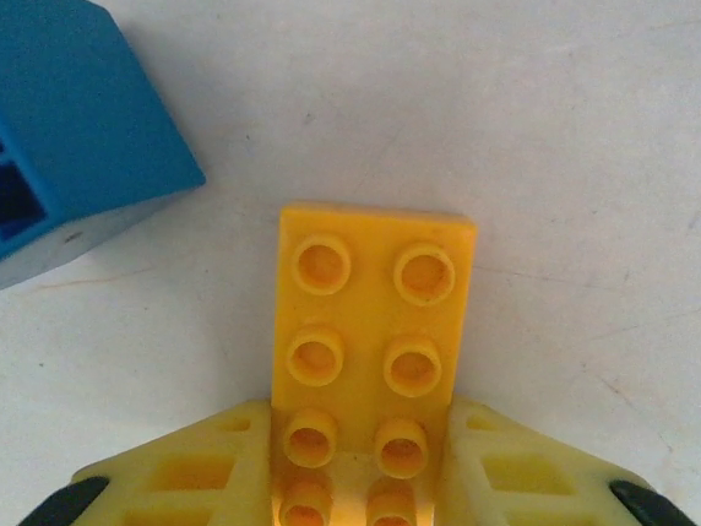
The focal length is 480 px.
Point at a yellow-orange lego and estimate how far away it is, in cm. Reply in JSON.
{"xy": [373, 282], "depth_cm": 7.8}
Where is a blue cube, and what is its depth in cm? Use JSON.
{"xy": [74, 150], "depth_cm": 5.1}
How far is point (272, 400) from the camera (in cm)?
8.5
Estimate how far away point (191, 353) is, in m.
0.095
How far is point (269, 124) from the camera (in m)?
0.083
